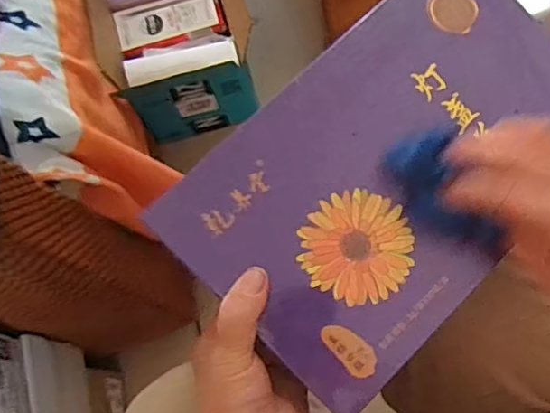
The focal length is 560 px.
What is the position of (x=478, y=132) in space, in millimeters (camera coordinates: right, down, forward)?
(135, -49, 353)

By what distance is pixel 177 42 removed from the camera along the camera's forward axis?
918 mm

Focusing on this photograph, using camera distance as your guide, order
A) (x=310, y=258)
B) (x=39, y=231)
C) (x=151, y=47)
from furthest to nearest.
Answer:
(x=151, y=47) → (x=39, y=231) → (x=310, y=258)

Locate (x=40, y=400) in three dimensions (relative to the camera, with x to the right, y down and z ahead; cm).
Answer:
(-24.2, 20.7, 62.3)

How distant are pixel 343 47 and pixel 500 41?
0.358ft

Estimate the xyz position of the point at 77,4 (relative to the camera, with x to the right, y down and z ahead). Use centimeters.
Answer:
(-22.5, -23.5, 72.1)

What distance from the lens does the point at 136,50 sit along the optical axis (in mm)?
910

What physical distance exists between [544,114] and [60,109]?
0.444 meters

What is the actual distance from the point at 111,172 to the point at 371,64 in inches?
13.71

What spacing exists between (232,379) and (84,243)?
311mm

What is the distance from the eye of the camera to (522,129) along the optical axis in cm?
30.8

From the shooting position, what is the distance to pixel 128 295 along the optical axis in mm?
635

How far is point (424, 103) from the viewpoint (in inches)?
14.11

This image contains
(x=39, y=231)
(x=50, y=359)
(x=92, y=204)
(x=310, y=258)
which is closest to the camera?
(x=310, y=258)

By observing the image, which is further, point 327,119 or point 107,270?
point 107,270

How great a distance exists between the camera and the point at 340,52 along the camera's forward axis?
1.184 ft

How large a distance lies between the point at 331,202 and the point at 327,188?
1.1 centimetres

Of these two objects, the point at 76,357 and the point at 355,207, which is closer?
the point at 355,207

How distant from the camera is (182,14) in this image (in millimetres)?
912

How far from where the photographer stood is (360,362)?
327 mm

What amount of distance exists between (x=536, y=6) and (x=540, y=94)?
1.510ft

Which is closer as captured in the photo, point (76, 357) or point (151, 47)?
point (76, 357)

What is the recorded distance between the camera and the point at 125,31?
0.911 m
